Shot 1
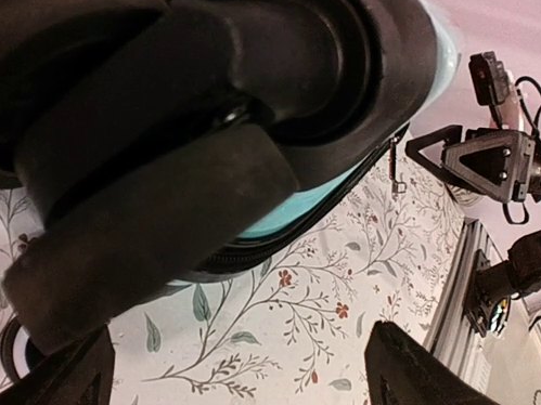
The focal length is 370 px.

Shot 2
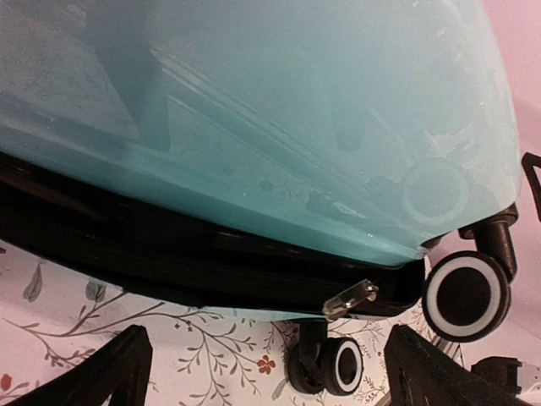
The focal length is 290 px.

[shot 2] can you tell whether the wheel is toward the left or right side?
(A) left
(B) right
B
